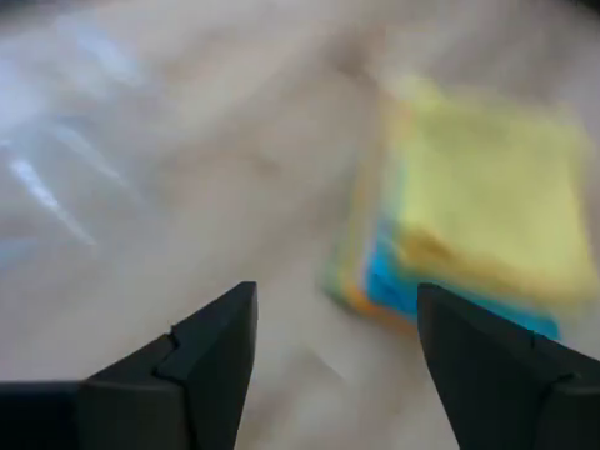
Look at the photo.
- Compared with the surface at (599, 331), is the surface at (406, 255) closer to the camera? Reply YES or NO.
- YES
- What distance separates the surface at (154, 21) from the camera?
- 0.381 meters
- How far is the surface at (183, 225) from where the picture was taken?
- 0.302 meters
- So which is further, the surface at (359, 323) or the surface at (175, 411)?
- the surface at (359, 323)
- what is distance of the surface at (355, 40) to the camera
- 0.407 meters
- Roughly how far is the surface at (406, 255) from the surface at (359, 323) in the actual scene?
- 0.068 meters
